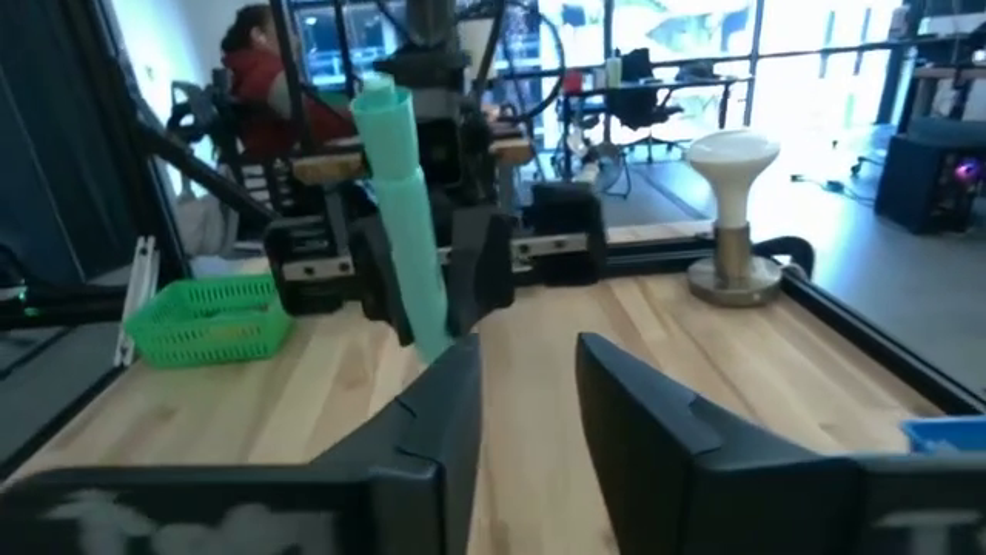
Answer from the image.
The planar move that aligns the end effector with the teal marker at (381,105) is 1.7 inches to the left and 2.0 inches up.
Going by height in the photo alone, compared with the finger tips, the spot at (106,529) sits lower.
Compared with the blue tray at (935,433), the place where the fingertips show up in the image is higher.
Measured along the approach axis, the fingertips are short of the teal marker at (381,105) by 2.2 inches.
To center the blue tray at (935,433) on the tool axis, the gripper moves 9.4 inches to the right and 5.0 inches down.
